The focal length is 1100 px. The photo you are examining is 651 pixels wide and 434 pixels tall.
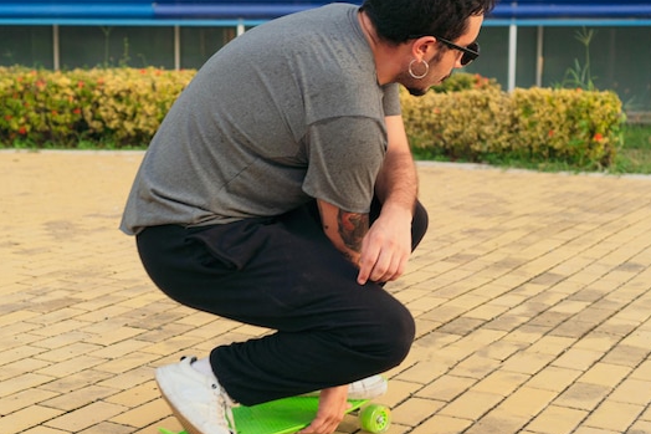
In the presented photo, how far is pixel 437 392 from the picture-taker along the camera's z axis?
3.97 meters

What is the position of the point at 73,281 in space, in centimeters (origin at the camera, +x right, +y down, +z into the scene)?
(-130, 33, 565)

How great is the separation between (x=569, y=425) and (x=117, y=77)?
27.4ft

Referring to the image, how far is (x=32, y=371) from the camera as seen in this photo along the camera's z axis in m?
4.16

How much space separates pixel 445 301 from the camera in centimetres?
532

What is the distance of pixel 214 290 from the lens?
3.18 m

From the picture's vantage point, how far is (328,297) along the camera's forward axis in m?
3.07

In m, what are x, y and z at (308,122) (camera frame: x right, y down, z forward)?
(-0.04, -0.25, 2.88)

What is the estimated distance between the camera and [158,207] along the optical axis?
315 cm

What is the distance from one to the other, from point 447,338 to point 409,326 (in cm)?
151

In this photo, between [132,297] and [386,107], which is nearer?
[386,107]

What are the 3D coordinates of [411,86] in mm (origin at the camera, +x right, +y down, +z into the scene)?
(244, -369, 3118)

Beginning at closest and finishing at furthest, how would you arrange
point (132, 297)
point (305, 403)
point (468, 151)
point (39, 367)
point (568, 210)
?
1. point (305, 403)
2. point (39, 367)
3. point (132, 297)
4. point (568, 210)
5. point (468, 151)

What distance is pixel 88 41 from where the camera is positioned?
14.5 m

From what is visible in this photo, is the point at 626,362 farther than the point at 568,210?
No

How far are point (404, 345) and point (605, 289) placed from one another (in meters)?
2.64

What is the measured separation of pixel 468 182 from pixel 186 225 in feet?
20.8

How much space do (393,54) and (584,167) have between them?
7190 mm

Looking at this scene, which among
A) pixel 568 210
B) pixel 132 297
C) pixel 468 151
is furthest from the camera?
pixel 468 151

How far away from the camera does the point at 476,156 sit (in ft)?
34.6

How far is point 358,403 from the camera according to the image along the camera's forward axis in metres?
3.56

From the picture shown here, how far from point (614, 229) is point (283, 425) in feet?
14.2

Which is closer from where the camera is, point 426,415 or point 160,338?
point 426,415
